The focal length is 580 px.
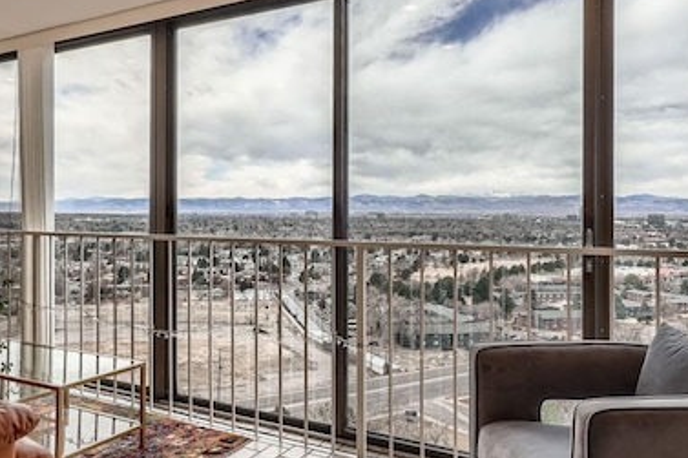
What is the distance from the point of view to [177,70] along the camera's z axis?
358 centimetres

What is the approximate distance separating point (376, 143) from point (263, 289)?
39.6 inches

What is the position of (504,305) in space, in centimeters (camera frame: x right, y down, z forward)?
(72, 34, 270)

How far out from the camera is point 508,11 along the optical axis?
275 centimetres

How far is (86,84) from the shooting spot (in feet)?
12.8

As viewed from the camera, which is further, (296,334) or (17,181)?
(17,181)

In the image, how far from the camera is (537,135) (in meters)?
2.68

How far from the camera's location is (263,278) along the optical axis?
3.18 meters

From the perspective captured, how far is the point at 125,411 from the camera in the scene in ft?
10.9

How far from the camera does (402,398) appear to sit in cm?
285

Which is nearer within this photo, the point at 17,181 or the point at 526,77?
the point at 526,77

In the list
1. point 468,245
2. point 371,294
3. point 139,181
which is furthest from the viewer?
point 139,181

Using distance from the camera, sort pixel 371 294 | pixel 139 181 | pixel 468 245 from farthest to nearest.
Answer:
1. pixel 139 181
2. pixel 371 294
3. pixel 468 245

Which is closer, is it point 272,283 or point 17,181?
point 272,283

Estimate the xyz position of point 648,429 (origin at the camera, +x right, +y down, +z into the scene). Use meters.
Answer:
(0.69, 0.46, 1.39)

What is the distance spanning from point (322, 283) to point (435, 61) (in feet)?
4.20

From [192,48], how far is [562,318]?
2.61 m

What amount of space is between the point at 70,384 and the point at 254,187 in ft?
4.87

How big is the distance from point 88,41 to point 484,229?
2.98m

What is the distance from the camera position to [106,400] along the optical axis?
349 cm

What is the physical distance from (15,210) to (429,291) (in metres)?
3.22

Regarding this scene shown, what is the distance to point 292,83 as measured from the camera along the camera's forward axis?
3227 mm

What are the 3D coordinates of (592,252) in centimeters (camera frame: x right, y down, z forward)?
(93, 9, 227)
